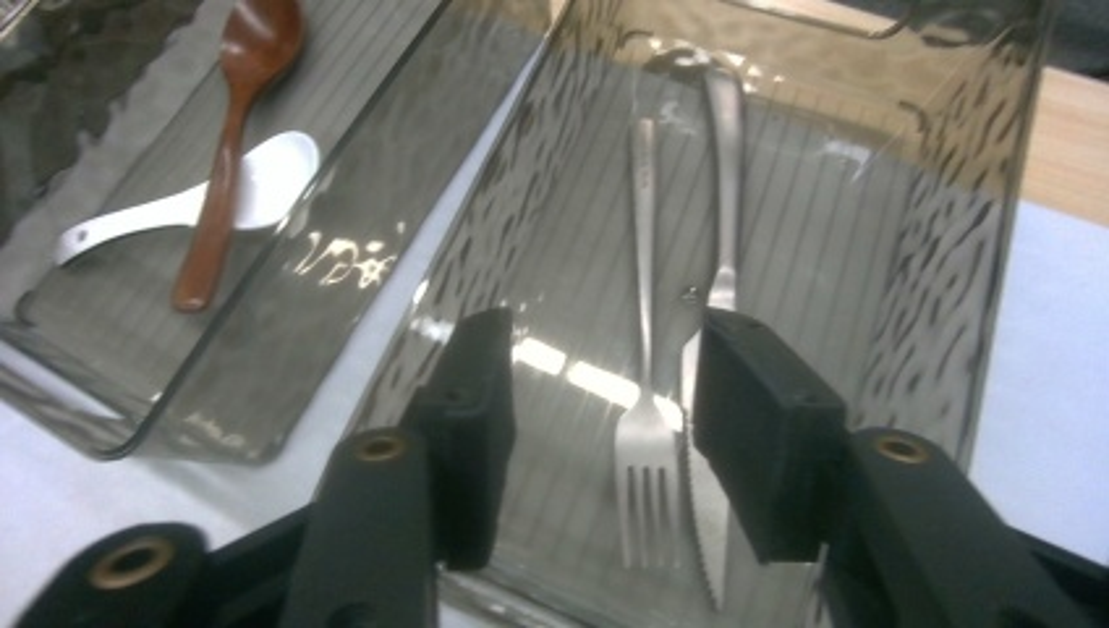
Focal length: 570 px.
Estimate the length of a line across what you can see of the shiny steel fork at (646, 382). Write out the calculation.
Actual size ≈ 19.4 cm
Edges: (646, 119), (646, 566)
Apparent size = 566 - 119 = 447 px
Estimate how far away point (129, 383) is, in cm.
24.4
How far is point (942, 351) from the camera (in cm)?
17.3
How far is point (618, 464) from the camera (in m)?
0.221
